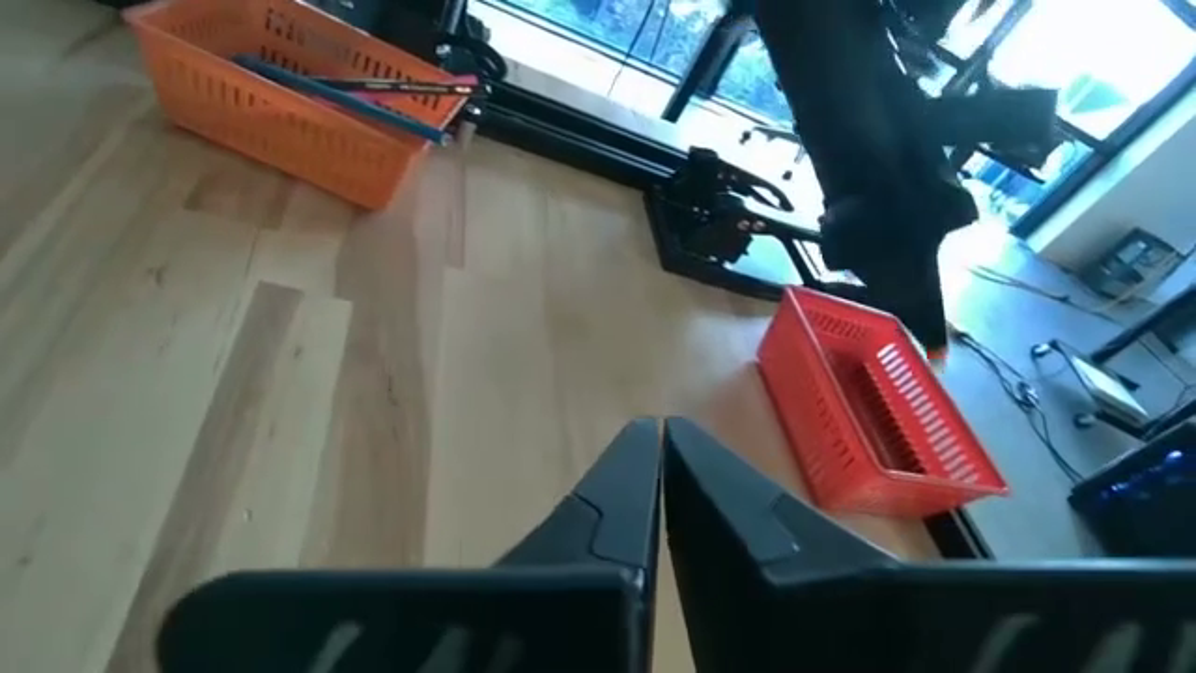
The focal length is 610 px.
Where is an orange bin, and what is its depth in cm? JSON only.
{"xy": [916, 445], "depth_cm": 41.0}
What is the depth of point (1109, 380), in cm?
303.2
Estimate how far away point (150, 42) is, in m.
0.30
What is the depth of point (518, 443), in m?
0.29
